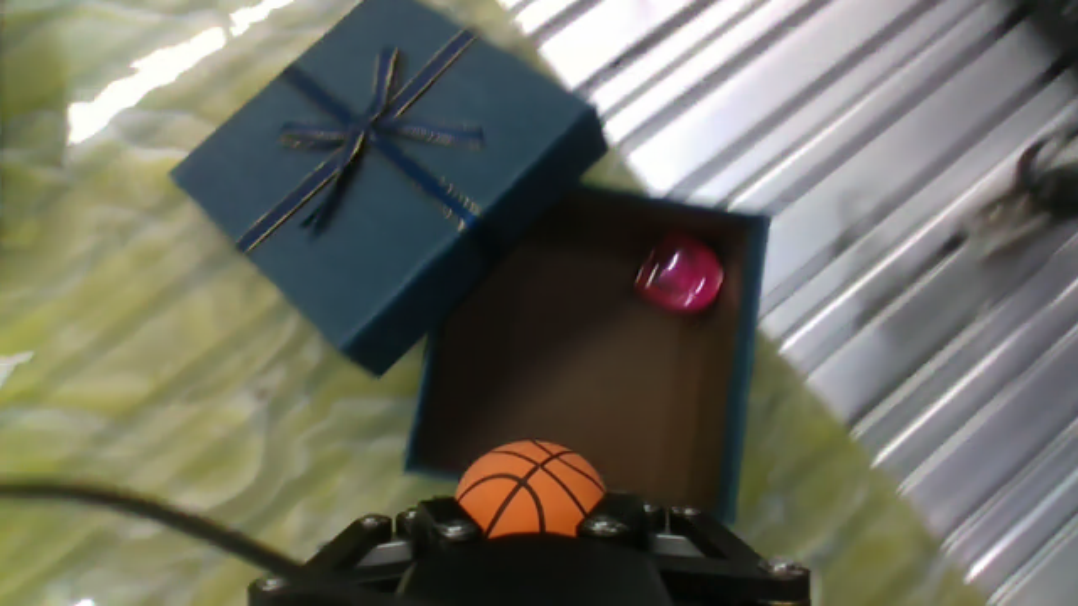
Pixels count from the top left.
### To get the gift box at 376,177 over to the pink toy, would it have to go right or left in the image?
right

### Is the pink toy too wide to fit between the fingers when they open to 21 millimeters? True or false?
true

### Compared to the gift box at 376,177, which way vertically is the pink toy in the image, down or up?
down

